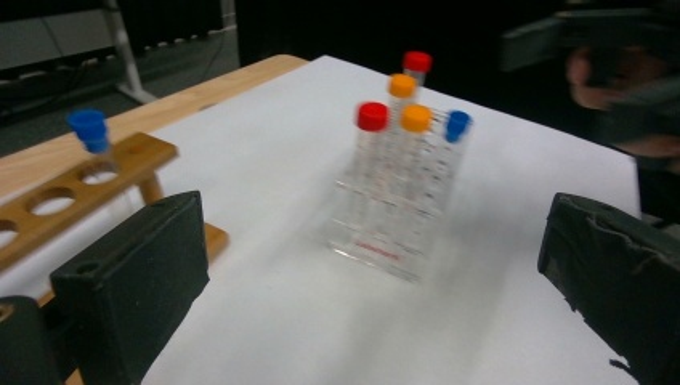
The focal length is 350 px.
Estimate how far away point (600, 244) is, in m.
0.068
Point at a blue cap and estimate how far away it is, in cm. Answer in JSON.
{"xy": [85, 121], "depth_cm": 18.5}
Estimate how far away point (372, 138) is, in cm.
22.2
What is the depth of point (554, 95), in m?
0.823
